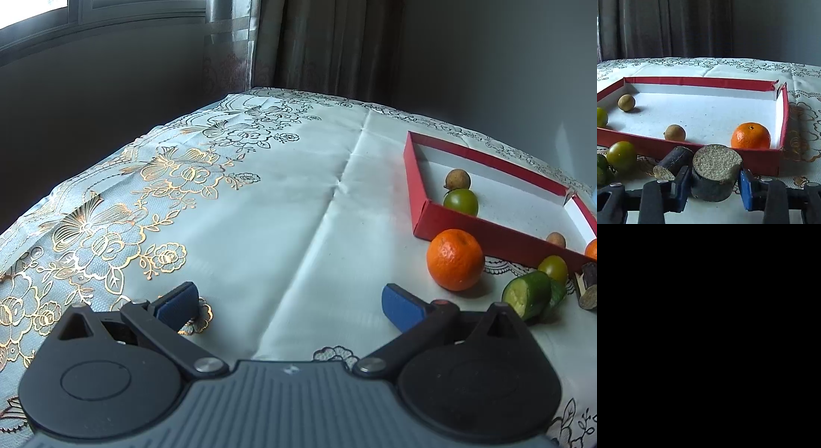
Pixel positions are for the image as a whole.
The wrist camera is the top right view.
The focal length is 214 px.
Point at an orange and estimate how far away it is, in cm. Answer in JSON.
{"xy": [751, 136], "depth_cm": 21.9}
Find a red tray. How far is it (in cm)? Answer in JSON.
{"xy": [671, 142], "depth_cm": 21.5}
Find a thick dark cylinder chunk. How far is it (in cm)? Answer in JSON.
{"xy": [714, 178], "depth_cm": 12.3}
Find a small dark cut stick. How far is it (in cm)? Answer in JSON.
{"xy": [673, 162], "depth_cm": 19.1}
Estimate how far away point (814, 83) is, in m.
0.451
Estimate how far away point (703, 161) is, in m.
0.133
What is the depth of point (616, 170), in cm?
21.0
